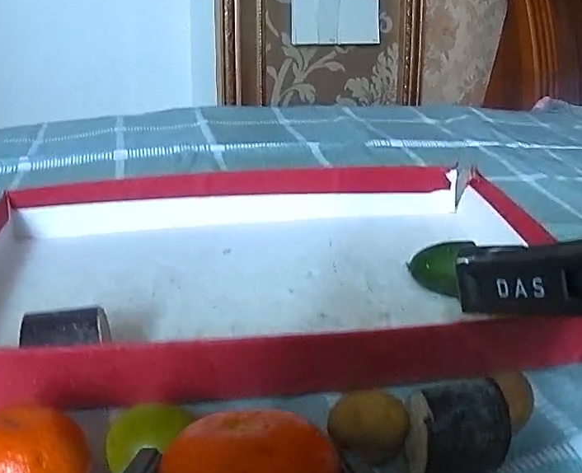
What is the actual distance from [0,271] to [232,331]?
5.96 inches

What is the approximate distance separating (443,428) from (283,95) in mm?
862

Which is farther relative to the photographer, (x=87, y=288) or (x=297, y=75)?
(x=297, y=75)

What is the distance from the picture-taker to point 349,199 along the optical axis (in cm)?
42.1

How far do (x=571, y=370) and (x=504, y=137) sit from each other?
1.480 feet

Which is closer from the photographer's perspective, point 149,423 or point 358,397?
point 149,423

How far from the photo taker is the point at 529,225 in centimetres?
35.4

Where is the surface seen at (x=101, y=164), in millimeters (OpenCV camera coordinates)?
(-170, -68, 537)

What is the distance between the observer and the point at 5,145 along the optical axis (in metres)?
0.604

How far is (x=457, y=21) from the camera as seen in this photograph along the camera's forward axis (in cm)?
120.2

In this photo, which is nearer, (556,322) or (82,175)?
(556,322)

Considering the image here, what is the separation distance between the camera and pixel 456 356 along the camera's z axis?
0.832 ft

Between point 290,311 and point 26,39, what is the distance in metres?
0.754

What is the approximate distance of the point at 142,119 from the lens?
0.685m

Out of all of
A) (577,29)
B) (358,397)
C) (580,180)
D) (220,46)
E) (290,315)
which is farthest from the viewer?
(577,29)

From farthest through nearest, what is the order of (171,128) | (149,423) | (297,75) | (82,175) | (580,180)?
(297,75) > (171,128) > (580,180) > (82,175) > (149,423)

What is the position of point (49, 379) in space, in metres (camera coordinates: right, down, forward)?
(-0.094, 0.055, 0.223)

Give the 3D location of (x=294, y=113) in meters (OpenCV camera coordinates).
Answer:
(0.005, -0.145, 0.712)

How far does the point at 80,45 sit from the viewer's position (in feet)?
2.935

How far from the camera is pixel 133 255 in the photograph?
363mm

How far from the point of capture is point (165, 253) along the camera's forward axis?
1.196 ft

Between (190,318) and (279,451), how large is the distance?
0.619 feet
